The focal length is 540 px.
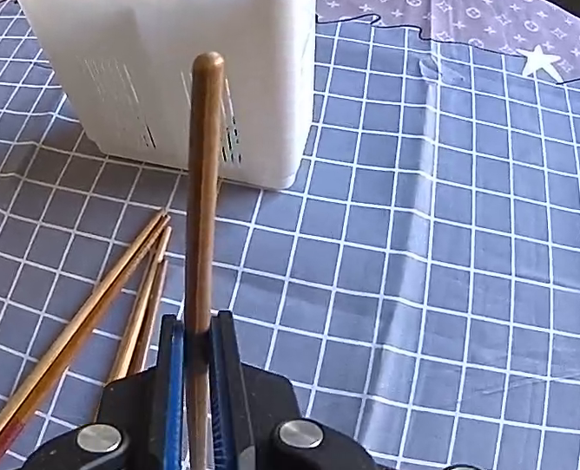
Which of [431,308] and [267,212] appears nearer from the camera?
[431,308]

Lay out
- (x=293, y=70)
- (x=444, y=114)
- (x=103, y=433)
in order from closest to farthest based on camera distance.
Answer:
(x=103, y=433), (x=293, y=70), (x=444, y=114)

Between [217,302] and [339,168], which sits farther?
[339,168]

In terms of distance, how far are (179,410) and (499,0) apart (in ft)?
1.46

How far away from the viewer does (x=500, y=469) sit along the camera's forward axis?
245 mm

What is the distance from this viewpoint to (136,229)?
30.9 cm

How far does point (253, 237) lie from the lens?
0.31 metres

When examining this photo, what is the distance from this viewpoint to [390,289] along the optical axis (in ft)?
0.95

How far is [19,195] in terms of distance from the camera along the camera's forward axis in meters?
0.32

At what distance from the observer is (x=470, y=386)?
266 mm

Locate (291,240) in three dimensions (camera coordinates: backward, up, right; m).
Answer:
(-0.304, -0.003, 0.001)

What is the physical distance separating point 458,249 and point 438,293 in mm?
31

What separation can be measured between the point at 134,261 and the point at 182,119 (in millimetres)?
86

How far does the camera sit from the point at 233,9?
196 mm

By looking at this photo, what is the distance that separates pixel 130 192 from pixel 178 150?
45 mm

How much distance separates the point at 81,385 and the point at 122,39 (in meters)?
0.18

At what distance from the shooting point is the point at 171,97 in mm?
257

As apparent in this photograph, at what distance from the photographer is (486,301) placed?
0.945 feet

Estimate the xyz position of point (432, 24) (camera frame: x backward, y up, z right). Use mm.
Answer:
(-391, 162, 118)

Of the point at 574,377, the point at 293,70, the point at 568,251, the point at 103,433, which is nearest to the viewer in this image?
the point at 103,433

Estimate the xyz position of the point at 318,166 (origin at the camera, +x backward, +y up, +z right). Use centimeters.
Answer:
(-33.1, 4.2, 1.8)

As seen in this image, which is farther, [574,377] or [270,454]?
[574,377]

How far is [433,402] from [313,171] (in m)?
0.15
